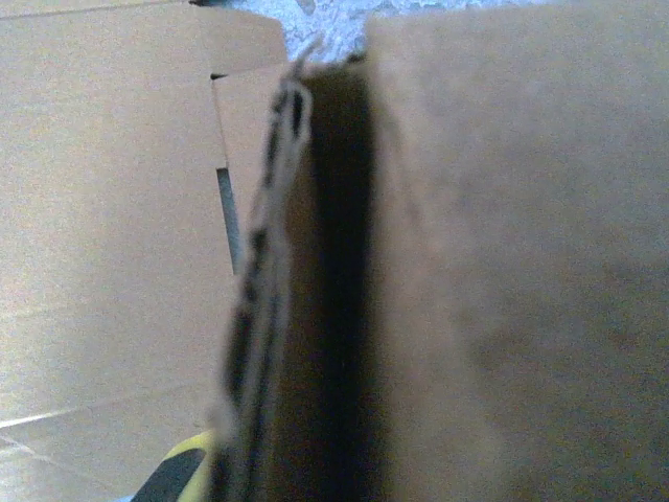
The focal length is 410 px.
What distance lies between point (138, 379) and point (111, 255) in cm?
6.7

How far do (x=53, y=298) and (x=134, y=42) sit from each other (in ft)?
0.51

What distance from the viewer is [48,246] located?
219mm

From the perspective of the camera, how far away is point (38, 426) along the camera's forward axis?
0.667ft

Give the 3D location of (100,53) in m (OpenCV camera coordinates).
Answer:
(-0.141, -0.117, 0.240)

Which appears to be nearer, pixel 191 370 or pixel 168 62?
pixel 191 370

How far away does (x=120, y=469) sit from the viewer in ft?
0.66

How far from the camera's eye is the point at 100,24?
24.3cm

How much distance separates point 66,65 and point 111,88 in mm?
30

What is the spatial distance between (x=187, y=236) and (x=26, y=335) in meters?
0.10

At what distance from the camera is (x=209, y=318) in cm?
21.5

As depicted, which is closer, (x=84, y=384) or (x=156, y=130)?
(x=84, y=384)

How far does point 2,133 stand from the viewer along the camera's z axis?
8.96 inches

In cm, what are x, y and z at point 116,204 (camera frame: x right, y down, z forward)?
(-12.3, -2.6, 22.5)

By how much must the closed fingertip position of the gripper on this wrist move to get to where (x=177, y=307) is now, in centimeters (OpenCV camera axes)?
(-8.7, -0.5, 12.3)

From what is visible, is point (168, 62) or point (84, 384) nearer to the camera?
point (84, 384)

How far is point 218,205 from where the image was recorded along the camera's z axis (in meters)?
0.23

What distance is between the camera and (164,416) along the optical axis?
0.685 ft

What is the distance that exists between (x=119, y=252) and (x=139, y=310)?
0.109 feet

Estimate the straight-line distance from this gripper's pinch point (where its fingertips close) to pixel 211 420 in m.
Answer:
0.13

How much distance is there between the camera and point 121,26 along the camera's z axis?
24.4 cm

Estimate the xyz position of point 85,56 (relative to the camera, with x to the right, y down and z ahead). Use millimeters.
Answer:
(-150, -114, 238)

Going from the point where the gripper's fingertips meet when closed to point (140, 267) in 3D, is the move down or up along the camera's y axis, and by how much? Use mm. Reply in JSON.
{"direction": "up", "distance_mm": 27}

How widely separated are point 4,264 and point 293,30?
8.31 inches
